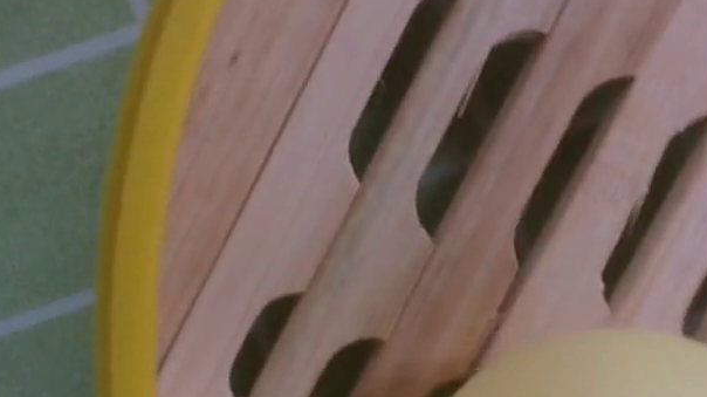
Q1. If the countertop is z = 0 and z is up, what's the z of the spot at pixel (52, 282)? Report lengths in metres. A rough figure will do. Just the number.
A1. 0.00

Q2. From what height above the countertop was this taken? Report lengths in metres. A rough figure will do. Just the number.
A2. 0.18

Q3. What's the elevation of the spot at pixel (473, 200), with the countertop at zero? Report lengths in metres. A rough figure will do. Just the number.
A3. 0.03

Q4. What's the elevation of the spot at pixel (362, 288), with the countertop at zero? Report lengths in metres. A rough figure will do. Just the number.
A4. 0.03

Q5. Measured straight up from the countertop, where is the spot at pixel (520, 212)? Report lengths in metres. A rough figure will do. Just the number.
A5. 0.03

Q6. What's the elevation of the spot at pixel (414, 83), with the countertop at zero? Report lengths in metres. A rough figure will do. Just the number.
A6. 0.03

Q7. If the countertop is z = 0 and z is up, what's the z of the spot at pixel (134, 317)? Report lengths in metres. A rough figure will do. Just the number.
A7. 0.07

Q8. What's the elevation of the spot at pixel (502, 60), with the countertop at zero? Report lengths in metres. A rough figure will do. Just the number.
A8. 0.03

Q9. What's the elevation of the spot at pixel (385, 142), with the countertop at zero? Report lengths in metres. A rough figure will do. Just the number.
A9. 0.03

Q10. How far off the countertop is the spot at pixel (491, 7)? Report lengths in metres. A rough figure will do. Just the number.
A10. 0.03

